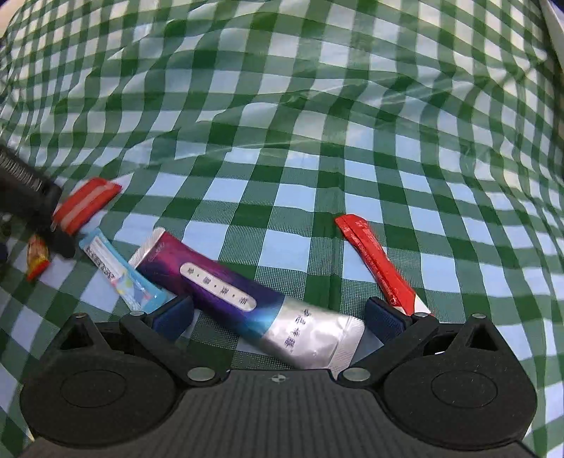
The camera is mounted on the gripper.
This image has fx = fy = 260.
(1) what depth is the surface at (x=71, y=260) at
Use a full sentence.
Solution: The z-distance from the camera to the surface at (x=71, y=260) is 16.3 centimeters.
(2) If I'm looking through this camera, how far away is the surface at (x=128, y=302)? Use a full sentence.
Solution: The surface at (x=128, y=302) lies at roughly 14.3 centimeters from the camera.
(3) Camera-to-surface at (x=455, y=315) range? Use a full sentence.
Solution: The surface at (x=455, y=315) lies at roughly 13.8 centimeters from the camera.
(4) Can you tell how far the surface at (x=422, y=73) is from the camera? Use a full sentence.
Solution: The surface at (x=422, y=73) sits 24.0 centimeters from the camera.
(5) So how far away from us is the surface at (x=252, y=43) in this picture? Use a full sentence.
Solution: The estimated depth of the surface at (x=252, y=43) from the camera is 24.2 centimeters.
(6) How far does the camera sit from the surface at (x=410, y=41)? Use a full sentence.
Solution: The distance from the camera to the surface at (x=410, y=41) comes out to 23.0 centimeters.
